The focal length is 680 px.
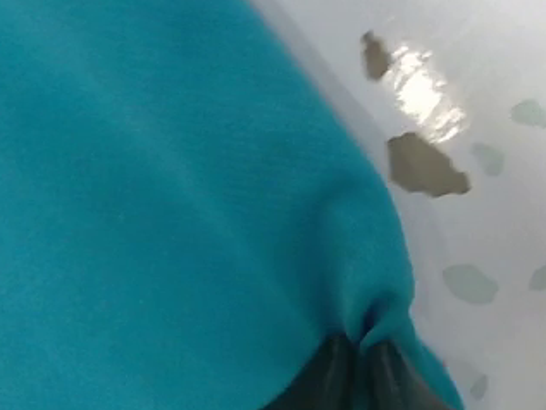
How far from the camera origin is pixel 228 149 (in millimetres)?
128

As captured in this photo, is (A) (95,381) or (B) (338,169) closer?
(B) (338,169)

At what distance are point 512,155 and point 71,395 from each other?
0.11m

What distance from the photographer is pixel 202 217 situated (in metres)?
0.14

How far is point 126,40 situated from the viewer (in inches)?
4.79

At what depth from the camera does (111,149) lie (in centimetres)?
13.1

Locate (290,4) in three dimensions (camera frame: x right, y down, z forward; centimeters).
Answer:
(0.3, -3.4, 12.0)

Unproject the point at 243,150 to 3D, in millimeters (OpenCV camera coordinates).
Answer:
(-5, -10, 127)

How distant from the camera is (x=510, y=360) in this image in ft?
0.50

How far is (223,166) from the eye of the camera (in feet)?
0.42

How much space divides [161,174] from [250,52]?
0.096ft

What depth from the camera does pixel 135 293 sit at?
0.470 feet

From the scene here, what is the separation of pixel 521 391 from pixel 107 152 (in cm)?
10.8

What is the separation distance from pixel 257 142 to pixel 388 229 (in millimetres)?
30

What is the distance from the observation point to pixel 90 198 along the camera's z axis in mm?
135

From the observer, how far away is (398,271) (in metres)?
0.13

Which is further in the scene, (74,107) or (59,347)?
(59,347)

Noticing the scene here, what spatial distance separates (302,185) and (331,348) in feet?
0.10

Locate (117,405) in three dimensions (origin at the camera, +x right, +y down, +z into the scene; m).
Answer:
(-0.035, 0.045, 0.155)

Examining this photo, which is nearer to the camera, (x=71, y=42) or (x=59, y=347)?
(x=71, y=42)
